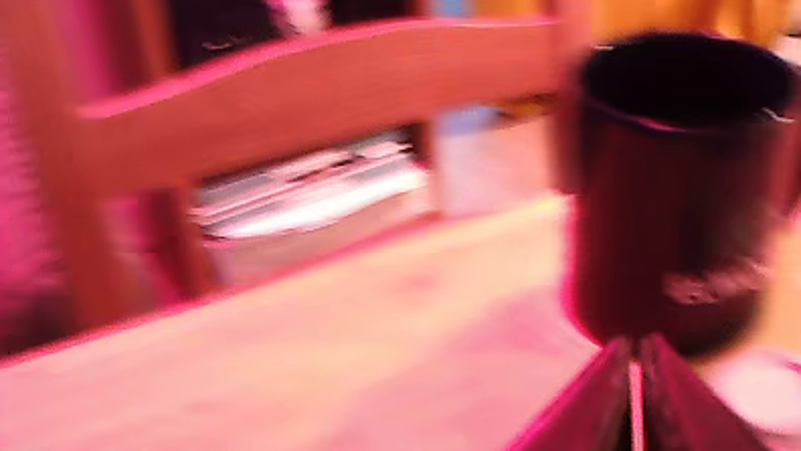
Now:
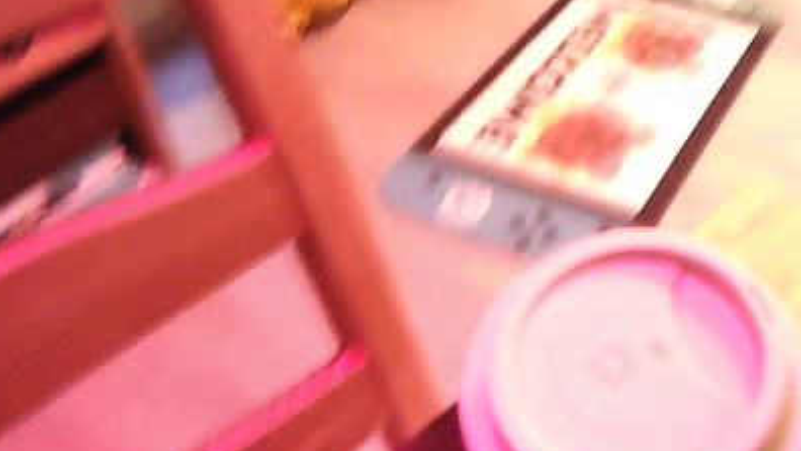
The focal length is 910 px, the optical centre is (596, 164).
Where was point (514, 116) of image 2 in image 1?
hidden
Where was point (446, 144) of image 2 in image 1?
hidden
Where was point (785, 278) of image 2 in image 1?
out of view
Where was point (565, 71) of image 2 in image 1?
hidden
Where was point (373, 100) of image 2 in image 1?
hidden
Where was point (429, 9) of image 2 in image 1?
hidden
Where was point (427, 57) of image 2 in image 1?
hidden
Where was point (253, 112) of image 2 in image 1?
out of view
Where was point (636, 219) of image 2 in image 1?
out of view
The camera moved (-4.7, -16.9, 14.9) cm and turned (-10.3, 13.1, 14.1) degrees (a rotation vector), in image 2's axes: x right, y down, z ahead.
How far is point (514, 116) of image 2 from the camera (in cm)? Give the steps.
In image 1: hidden, so can't triangulate
Estimated depth ≈ 160.1 cm
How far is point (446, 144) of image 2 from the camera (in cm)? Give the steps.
In image 1: hidden, so can't triangulate
Estimated depth ≈ 154.7 cm
